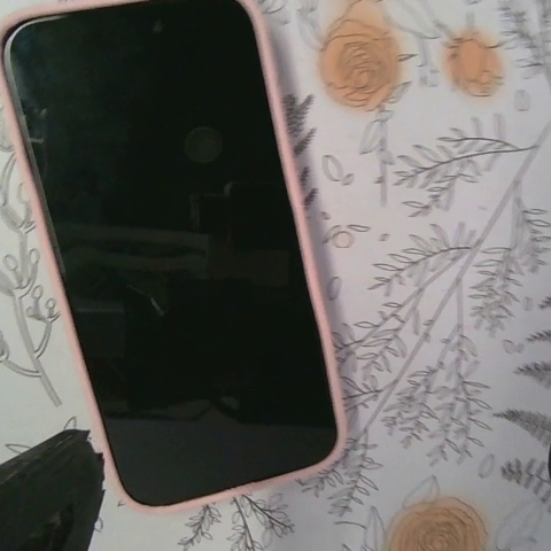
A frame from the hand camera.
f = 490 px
The phone is out of line with the gripper, and to fix that it must be moved in the image to the right.
Since the pink case at pixel (264,48) won't move, the phone must go to the right in the image to meet it.
Gripper direction (vertical, image) to get away from the phone: down.
Gripper direction (vertical, image) to get away from the pink case at pixel (264,48): down.
